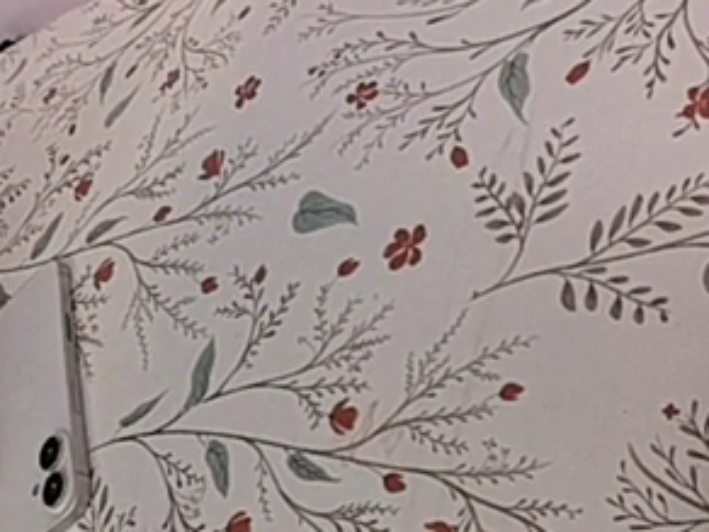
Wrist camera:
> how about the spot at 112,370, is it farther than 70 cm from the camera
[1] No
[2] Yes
[1]
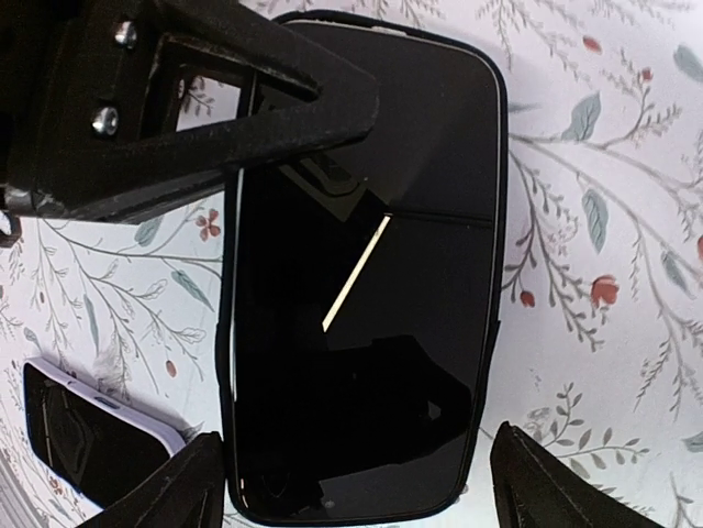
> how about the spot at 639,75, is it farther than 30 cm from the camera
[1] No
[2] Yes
[1]
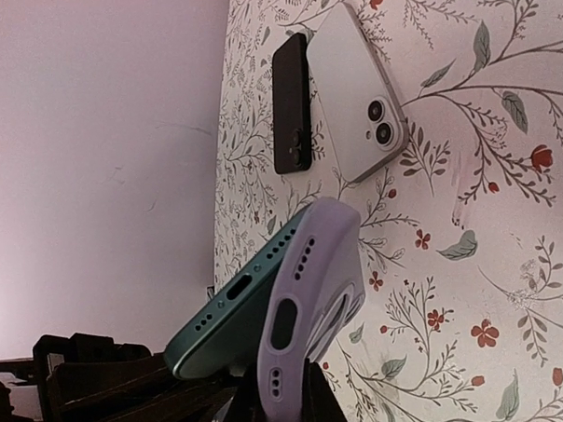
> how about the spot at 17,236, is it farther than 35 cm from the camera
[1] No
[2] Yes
[2]
